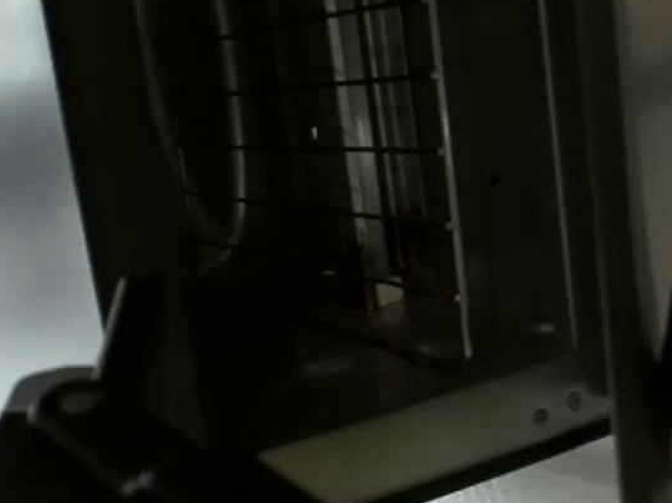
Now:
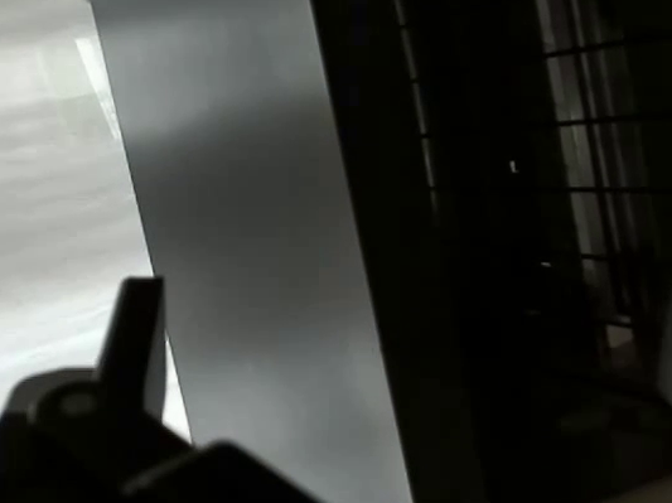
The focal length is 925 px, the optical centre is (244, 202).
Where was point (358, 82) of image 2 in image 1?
[77, 16]
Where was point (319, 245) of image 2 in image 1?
[48, 178]
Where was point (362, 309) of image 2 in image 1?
[79, 241]
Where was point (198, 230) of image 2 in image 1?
out of view
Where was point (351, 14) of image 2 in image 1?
out of view
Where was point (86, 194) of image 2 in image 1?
out of view
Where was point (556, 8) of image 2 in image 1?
out of view
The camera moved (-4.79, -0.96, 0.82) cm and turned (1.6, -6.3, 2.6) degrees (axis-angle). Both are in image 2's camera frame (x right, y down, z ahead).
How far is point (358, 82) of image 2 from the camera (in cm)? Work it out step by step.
Match in image 1: (77, 16)
Lens distortion: small
Corrected for the turn = (77, 16) rotated by (-1.6, 6.3, -2.6) degrees = (173, 50)
Disparity in x = 173 − 358 = -185 px
Pixels from centre = 173 − 244 = -71 px
Depth = (focal length × move right − pixels from centre × move ahead) ÷ disparity = (925 × (-4.79) − (-71) × 0.82) ÷ (-185) = (-4430.75 − (-58.22)) ÷ (-185) = -4372.53 ÷ (-185) = 23.6 cm
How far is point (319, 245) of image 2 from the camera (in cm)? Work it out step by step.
Match in image 1: (48, 178)
Lens distortion: small
Corrected for the turn = (48, 178) rotated by (-1.6, 6.3, -2.6) degrees = (152, 211)
Disparity in x = 152 − 319 = -167 px
Pixels from centre = 152 − 244 = -92 px
Depth = (focal length × move right − pixels from centre × move ahead) ÷ disparity = (925 × (-4.79) − (-92) × 0.82) ÷ (-167) = (-4430.75 − (-75.44)) ÷ (-167) = -4355.31 ÷ (-167) = 26.1 cm
